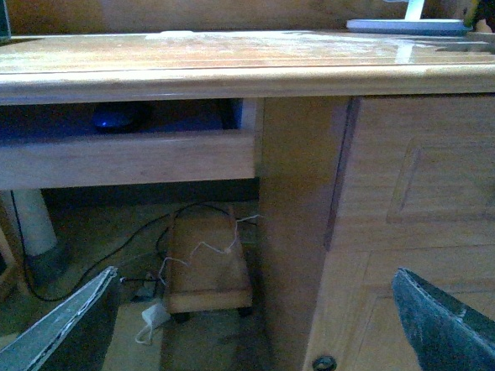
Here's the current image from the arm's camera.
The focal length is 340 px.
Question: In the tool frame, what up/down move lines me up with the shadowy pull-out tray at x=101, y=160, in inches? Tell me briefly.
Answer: It's 2.3 in down in the gripper's frame.

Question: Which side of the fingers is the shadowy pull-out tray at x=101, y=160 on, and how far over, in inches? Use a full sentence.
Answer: The horizontal offset in the image from the tool tip to the shadowy pull-out tray at x=101, y=160 is 5.2 in left.

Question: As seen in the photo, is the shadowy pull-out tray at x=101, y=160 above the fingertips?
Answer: Yes.

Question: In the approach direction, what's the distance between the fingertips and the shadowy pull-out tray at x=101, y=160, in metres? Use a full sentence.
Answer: The forward distance from the fingertips along the gripper's pointing direction to the shadowy pull-out tray at x=101, y=160 is 0.234 m.

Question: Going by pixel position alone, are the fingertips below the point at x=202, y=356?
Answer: No.

